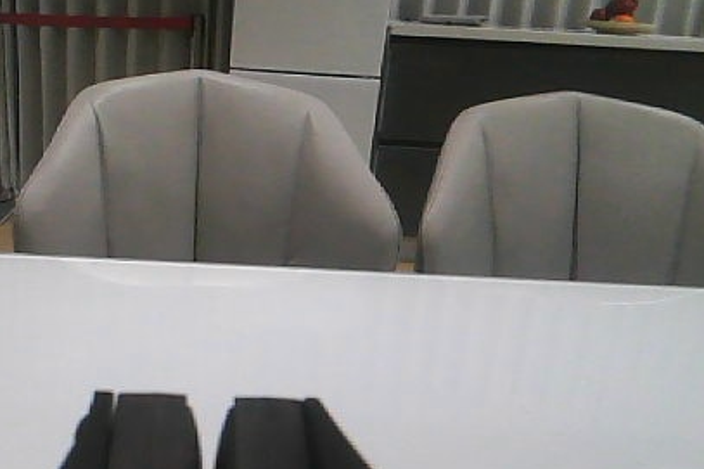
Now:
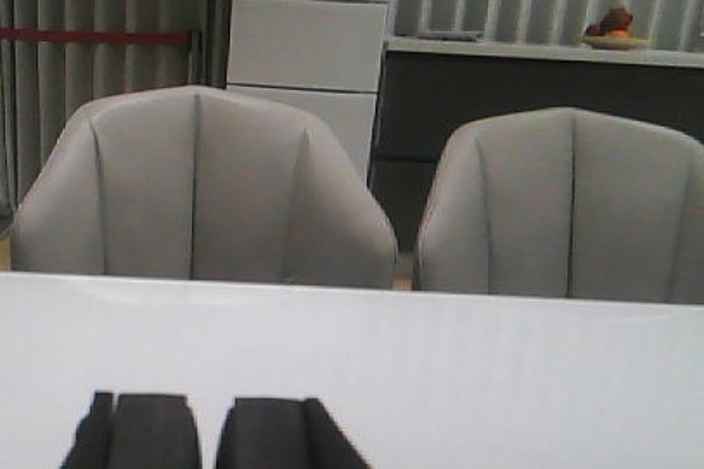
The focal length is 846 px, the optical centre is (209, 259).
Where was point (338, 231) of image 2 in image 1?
[341, 214]
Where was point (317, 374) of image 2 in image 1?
[320, 357]
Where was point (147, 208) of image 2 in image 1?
[150, 191]
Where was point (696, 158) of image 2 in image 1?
[701, 142]
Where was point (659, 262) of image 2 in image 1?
[663, 245]
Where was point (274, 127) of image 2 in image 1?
[277, 110]
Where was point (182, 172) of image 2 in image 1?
[185, 155]
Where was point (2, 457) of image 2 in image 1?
[7, 435]
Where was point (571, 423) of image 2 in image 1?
[574, 403]
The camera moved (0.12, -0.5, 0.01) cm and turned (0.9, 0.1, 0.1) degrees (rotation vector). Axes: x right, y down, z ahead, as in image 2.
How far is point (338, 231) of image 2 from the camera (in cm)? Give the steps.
Same point in image 1: (341, 214)
Lens distortion: small
With the camera's turn undone = (341, 214) rotated by (-0.9, -0.1, -0.1) degrees = (339, 227)
Parallax in y = 227 − 231 = -4 px, too small to triangulate
Estimated depth ≈ 108.8 cm
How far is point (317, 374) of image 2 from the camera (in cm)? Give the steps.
Same point in image 1: (320, 357)
Lens distortion: small
With the camera's turn undone = (320, 357) rotated by (-0.9, -0.1, -0.1) degrees = (319, 370)
Parallax in y = 370 − 374 = -4 px, too small to triangulate
Estimated depth ≈ 67.6 cm
